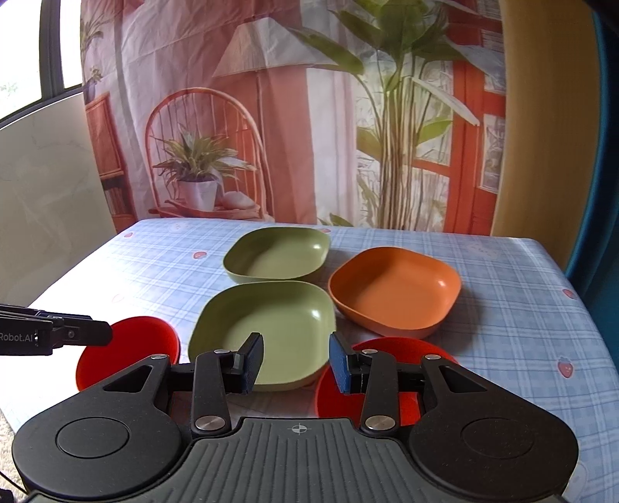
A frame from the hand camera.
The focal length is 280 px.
larger camera distance the point at <315, 120> or the point at <220, 187> - the point at <220, 187>
the point at <527, 243> or the point at <288, 475> in front - the point at <288, 475>
closer to camera (the point at <537, 301> vs the point at <263, 384>) - the point at <263, 384>
the point at <374, 300> distance to camera - 35.2 centimeters
